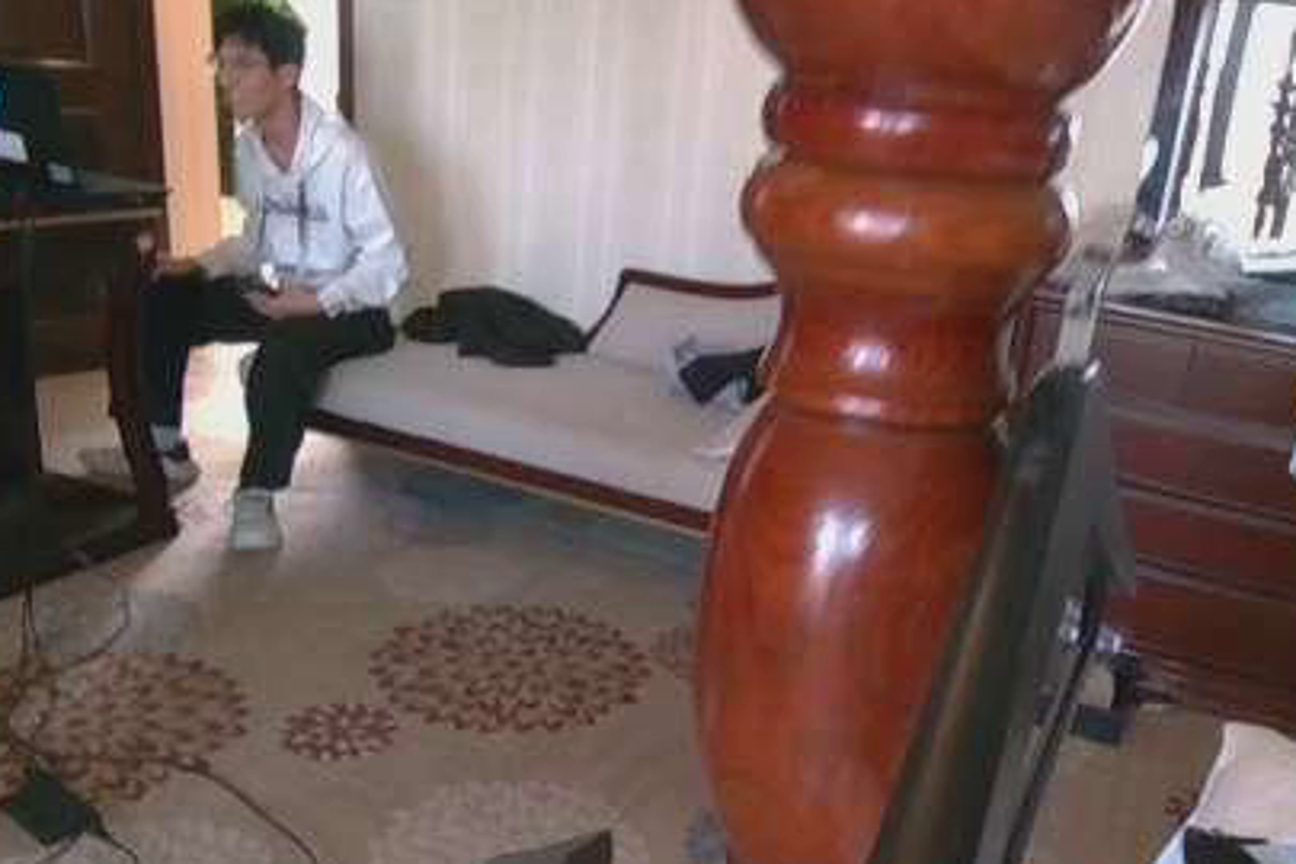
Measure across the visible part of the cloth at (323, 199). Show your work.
Actual size ≈ 40.5 cm
Edge pixels: (298, 280), (346, 127)
Size in pixels = sqrt((346 - 298)^2 + (280 - 127)^2) = 160 px
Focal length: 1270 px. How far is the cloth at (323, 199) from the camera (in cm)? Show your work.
Depth = focal length * actual size / size in pixels = 1270 * 40.5 / 160 = 321.5 cm
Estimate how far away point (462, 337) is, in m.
3.58
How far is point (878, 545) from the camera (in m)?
0.28
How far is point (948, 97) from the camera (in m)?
0.24
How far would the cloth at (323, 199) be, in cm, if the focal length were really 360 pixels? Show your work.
Depth = focal length * actual size / size in pixels = 360 * 40.5 / 160 = 91.1 cm
